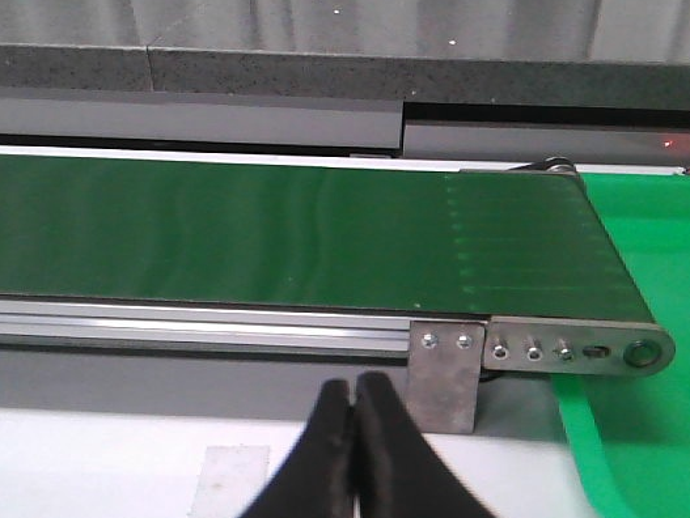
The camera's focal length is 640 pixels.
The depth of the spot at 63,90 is 59.7 centimetres.
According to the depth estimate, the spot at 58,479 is 30.0 centimetres from the camera.
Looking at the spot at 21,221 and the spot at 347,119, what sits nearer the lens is the spot at 21,221.
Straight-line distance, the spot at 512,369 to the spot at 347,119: 35.4 centimetres.
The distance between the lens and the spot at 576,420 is 28.9 centimetres.
